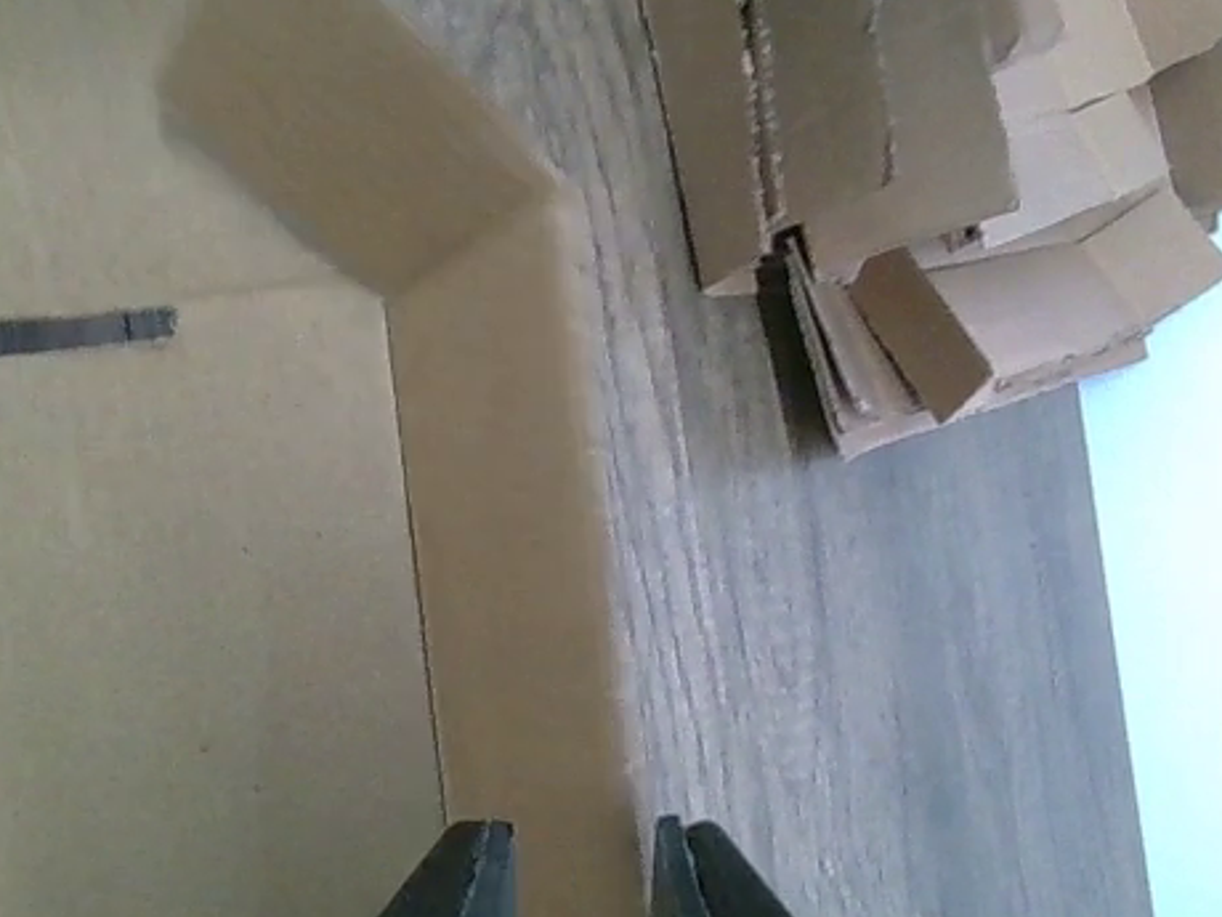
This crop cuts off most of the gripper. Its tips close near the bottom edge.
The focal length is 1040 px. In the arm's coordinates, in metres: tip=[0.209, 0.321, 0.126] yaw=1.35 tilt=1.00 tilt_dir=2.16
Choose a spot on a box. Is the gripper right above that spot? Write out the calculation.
Box: pixel (166, 572)
Spot straight below the gripper: (63, 808)
Offset right in the picture ≈ 0.011 m
Offset up in the picture ≈ 0.042 m
Picture right, in the arm's axes = (cos(yaw), sin(yaw)) = (cos(1.35), sin(1.35)) = (0.219, 0.976)
Picture up, in the arm's axes = (-sin(yaw), cos(yaw)) = (-0.976, 0.219)
Move = offset right × picture right + offset up × picture up = 0.011 × (0.219, 0.976) + 0.042 × (-0.976, 0.219) = (-0.039, 0.020) m
Goal = tip + move = (0.209, 0.321) + (-0.039, 0.020) = (0.170, 0.341) m
Distance to move = √((-0.039)² + 0.020²) = 0.044 m
Lined up (within 0.02 m)? 0.044 ≥ 0.02, so no
